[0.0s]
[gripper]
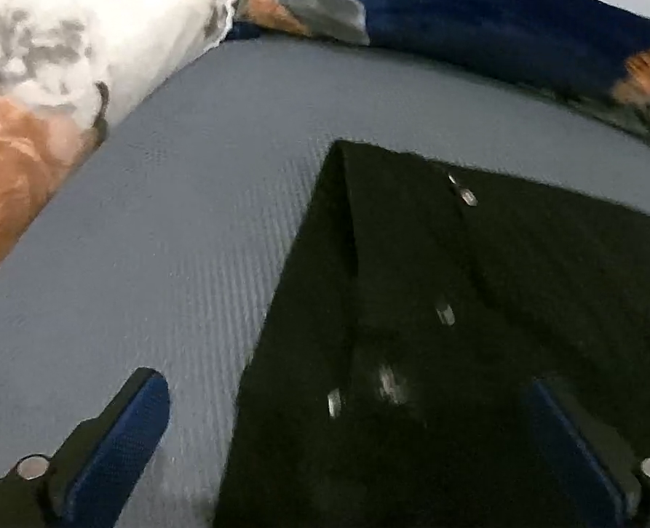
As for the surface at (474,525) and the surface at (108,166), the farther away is the surface at (108,166).
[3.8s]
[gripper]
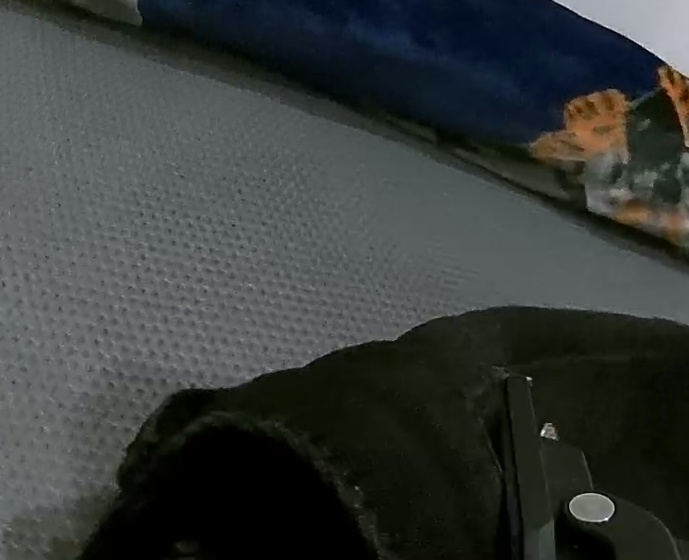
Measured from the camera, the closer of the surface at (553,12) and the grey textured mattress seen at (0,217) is the grey textured mattress seen at (0,217).
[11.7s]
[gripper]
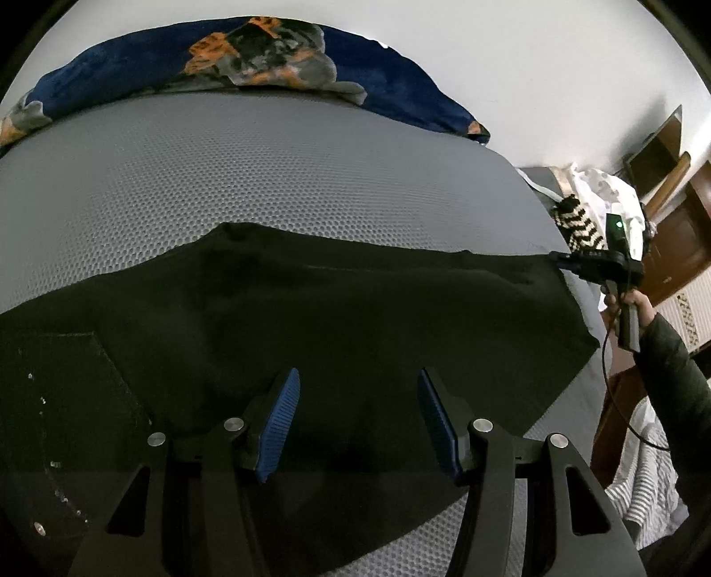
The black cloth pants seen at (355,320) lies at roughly 17.8 centimetres from the camera.
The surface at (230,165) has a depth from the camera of 22.1 centimetres.
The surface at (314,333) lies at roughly 16.4 centimetres from the camera.
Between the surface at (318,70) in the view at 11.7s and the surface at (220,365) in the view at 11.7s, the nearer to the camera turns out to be the surface at (220,365) in the view at 11.7s.
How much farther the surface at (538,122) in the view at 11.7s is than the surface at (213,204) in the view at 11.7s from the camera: 36.7 centimetres.
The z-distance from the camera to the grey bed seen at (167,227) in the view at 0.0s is 28.1 centimetres.
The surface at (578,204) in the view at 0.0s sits 30.3 centimetres from the camera.
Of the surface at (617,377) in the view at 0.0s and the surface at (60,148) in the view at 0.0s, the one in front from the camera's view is the surface at (617,377) in the view at 0.0s.
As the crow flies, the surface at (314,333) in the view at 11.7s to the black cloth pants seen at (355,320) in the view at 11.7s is 3.0 centimetres.
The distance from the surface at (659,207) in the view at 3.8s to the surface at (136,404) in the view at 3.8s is 38.0 centimetres.
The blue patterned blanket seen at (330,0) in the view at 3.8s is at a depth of 27.8 centimetres.
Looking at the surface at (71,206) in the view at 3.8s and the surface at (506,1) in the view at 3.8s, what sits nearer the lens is the surface at (71,206) in the view at 3.8s.
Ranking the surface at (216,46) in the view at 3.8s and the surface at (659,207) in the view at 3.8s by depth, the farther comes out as the surface at (659,207) in the view at 3.8s.
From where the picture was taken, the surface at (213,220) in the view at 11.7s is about 19.1 centimetres away.
